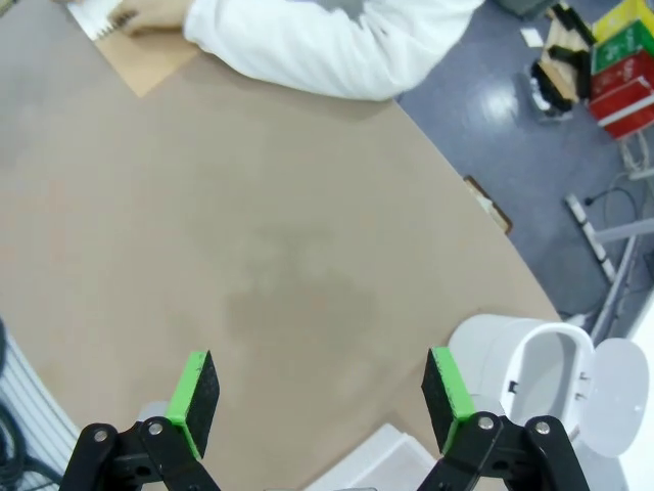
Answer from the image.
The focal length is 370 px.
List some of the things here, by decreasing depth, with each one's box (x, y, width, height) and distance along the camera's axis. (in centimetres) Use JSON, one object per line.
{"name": "white trash bin", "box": [449, 315, 200, 143], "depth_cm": 41.1}
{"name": "spiral notebook", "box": [67, 0, 132, 97], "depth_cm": 40.4}

